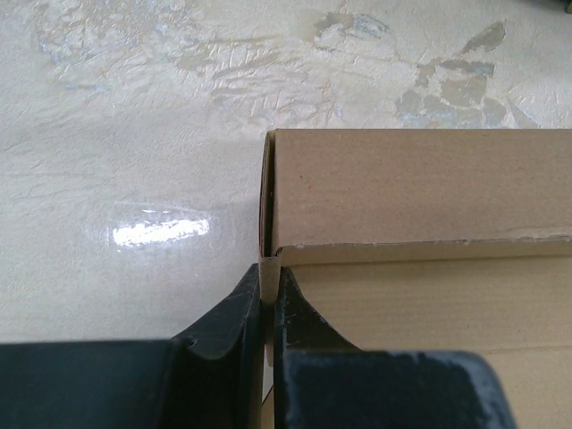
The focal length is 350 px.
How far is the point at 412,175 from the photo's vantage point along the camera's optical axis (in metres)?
0.104

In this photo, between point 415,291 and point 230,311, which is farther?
point 415,291

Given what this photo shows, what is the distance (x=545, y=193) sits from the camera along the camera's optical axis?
104mm

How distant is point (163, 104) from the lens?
0.195m

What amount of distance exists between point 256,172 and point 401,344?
11.8 cm

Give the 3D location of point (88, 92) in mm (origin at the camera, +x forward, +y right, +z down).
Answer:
(193, -114, -70)

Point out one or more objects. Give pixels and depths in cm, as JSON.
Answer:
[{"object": "paper box", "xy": [420, 188], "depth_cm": 10.2}]

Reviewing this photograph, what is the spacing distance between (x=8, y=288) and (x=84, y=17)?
0.155m

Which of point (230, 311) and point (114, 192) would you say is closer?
point (230, 311)

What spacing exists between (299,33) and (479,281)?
17.3 cm

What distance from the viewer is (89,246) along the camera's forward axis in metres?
0.183

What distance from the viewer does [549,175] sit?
0.352ft

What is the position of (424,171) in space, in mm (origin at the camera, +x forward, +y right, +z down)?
(105, 40, -14)

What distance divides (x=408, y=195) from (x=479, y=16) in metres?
0.183

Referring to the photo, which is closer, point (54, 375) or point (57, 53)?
point (54, 375)

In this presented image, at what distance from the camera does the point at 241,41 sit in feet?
0.663

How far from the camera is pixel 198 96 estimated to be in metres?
0.196

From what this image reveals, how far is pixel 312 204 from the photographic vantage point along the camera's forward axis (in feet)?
0.318
